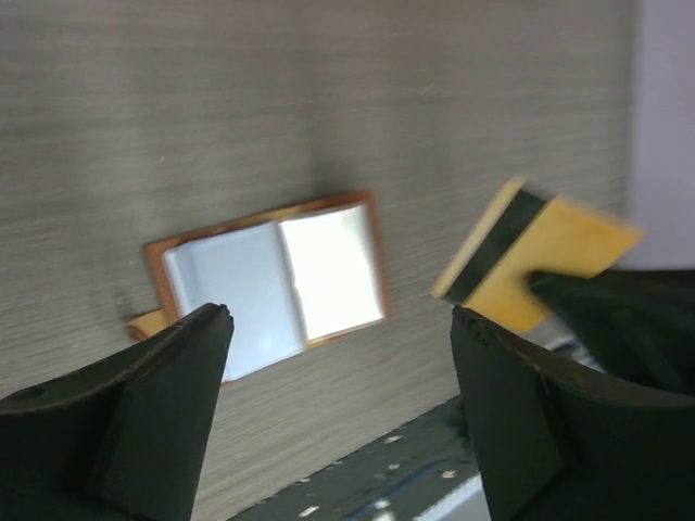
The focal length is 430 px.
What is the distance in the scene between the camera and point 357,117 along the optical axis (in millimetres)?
316

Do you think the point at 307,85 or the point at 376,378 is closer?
the point at 307,85

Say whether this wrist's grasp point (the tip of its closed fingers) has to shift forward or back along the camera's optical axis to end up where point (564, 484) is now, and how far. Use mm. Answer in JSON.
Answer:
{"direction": "back", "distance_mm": 74}

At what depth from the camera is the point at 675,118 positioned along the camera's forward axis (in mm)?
539

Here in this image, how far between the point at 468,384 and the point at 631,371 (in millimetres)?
114

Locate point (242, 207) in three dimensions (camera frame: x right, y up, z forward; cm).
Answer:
(-6.9, 3.6, 27.6)

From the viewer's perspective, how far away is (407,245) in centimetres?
36.0

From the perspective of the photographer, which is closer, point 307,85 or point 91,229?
point 91,229

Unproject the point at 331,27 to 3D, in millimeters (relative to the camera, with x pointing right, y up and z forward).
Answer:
(-12, 164, 295)

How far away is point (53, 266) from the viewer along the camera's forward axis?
224 mm

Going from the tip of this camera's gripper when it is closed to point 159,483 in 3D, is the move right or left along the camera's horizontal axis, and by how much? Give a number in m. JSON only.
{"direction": "left", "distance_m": 0.039}

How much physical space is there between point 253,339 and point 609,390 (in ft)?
0.777

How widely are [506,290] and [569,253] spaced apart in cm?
3.3

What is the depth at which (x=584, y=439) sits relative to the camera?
2.69 inches

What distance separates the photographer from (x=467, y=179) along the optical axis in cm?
39.0

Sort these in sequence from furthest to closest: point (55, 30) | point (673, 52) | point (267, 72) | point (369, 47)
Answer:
point (673, 52) > point (369, 47) > point (267, 72) > point (55, 30)

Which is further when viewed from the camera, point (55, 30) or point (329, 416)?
point (329, 416)

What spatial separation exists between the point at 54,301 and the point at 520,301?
240 mm

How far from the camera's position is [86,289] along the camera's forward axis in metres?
0.233

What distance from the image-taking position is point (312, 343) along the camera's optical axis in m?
0.318

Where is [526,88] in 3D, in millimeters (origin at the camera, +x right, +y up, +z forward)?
(176, 173, 419)

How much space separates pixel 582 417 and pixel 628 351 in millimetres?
149

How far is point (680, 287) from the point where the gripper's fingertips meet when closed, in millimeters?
137

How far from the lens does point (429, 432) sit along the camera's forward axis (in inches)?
16.07

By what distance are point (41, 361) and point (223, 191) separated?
13.7 cm

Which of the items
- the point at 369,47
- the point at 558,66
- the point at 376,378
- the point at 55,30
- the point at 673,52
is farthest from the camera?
the point at 673,52

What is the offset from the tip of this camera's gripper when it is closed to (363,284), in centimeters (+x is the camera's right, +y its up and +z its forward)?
(1.4, 0.1, 17.5)
